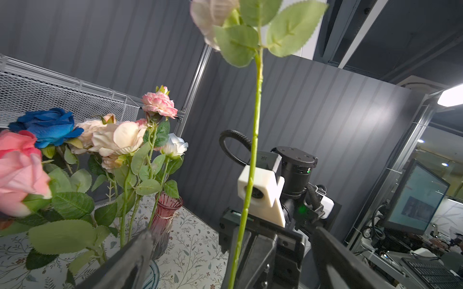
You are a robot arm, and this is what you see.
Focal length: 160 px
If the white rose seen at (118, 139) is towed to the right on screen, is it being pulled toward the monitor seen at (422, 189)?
yes
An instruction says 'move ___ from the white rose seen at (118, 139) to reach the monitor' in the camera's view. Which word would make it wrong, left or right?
left
